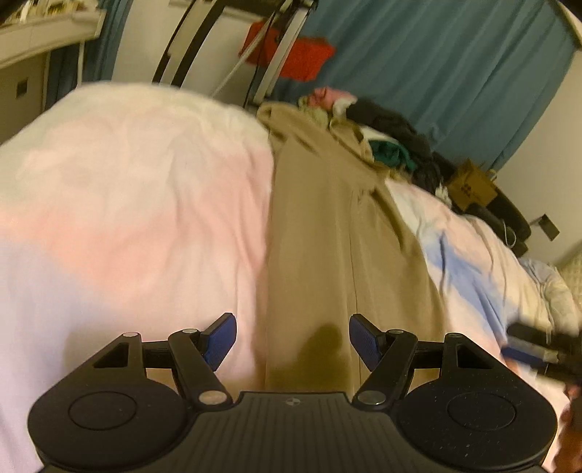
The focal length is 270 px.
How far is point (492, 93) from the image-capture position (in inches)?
44.52

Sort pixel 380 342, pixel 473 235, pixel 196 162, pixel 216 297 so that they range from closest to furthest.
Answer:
pixel 380 342, pixel 216 297, pixel 196 162, pixel 473 235

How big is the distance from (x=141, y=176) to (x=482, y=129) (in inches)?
75.47

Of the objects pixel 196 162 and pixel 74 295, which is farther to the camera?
pixel 196 162

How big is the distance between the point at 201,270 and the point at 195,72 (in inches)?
57.28

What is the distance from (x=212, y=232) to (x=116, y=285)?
3.80 inches

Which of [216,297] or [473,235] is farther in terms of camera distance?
[473,235]

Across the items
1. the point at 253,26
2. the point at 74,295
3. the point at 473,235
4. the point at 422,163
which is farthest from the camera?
the point at 422,163

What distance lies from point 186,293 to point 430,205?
0.560 m

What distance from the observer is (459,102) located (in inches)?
47.81

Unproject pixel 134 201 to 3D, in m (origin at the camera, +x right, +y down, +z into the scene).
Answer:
(-0.142, -0.045, 0.206)

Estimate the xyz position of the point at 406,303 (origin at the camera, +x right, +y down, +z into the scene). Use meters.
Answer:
(0.123, 0.057, 0.278)

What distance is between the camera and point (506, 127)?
4.213 ft

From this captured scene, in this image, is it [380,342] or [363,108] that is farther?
[363,108]

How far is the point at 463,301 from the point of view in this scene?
0.377 metres

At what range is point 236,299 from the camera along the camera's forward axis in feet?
0.651

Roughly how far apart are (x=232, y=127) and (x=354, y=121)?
807 mm

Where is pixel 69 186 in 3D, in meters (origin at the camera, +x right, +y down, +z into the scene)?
(-0.202, -0.059, 0.173)

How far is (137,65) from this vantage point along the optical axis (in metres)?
1.060

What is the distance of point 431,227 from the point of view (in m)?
0.486

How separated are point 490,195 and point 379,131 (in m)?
0.920

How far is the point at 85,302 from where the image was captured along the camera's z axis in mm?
134

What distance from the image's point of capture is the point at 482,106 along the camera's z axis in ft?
3.967
